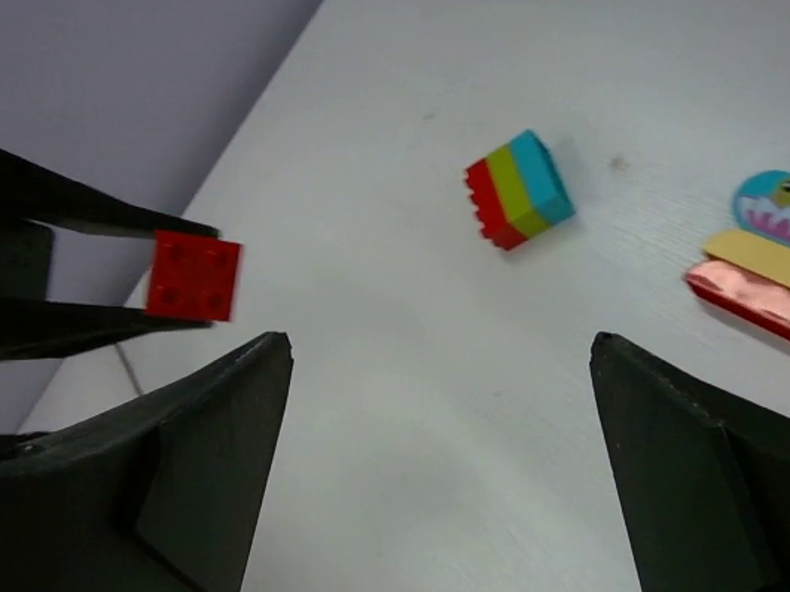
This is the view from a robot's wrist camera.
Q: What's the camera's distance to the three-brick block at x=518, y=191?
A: 40.7 cm
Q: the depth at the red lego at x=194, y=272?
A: 22.4 cm
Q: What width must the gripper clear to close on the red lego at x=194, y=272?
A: 3.1 cm
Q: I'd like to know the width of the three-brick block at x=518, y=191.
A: 6.2 cm
